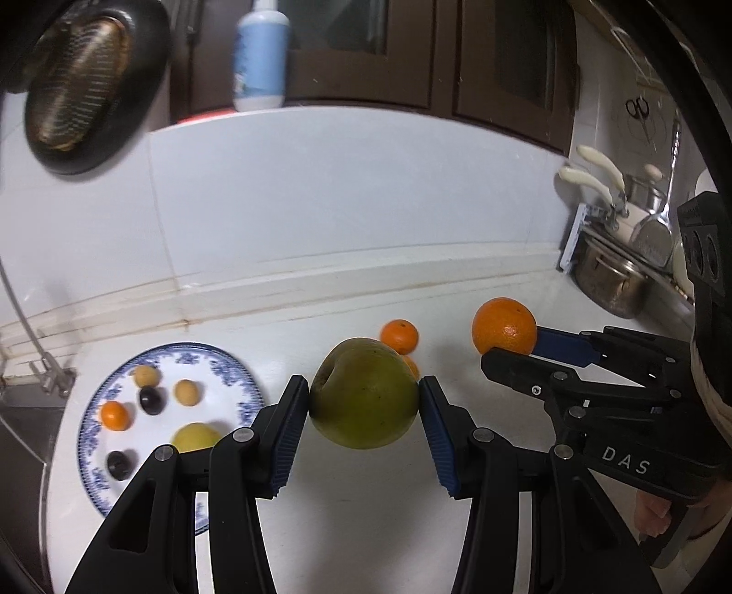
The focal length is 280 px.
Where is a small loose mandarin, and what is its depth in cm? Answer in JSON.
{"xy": [399, 336], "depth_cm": 28.9}
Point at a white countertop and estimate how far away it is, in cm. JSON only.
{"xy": [366, 525], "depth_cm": 15.9}
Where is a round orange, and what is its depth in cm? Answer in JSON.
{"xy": [504, 331], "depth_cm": 14.4}
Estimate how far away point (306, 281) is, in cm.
35.3
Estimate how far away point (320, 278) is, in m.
0.357
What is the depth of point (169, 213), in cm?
25.2
